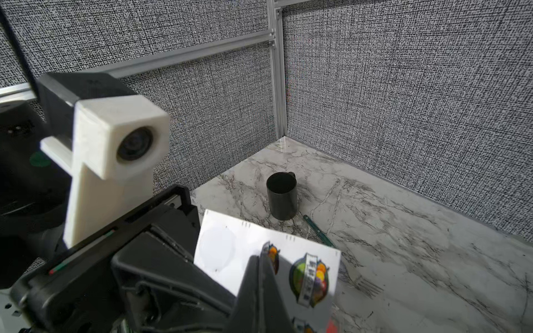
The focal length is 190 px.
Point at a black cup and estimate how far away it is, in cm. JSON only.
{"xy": [282, 181], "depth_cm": 53.9}
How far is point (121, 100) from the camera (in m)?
0.084
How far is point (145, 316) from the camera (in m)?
0.111
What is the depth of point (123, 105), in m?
0.082
